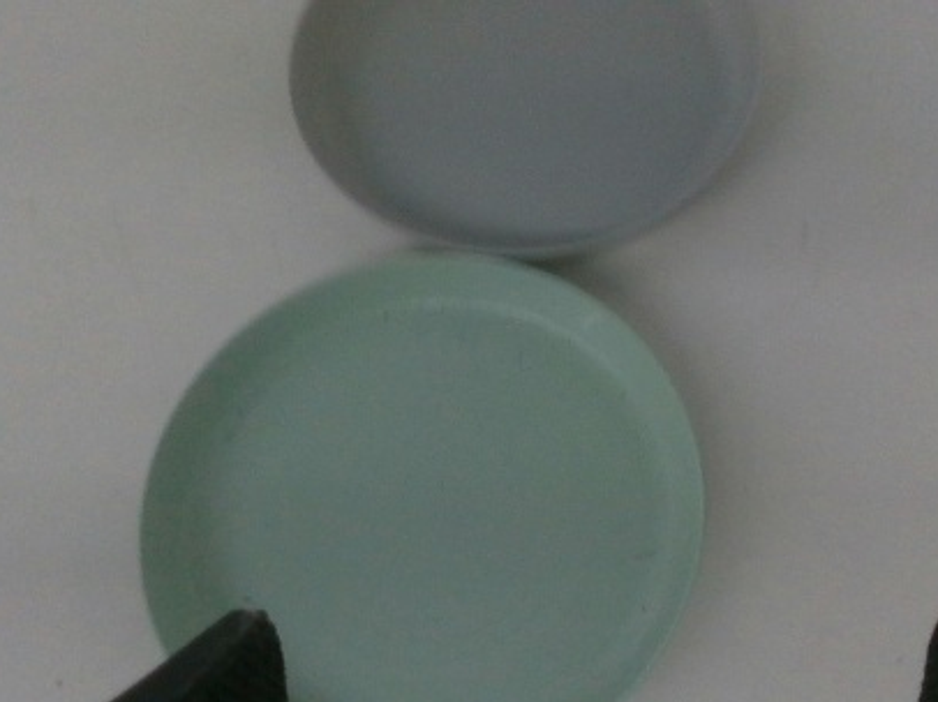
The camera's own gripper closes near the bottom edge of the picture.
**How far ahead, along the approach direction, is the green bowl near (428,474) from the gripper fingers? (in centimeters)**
The fingertips would draw level with the green bowl near (428,474) after a forward move of 23.9 cm.

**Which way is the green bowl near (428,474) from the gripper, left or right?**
Relative to my fingers, the green bowl near (428,474) is on my left.

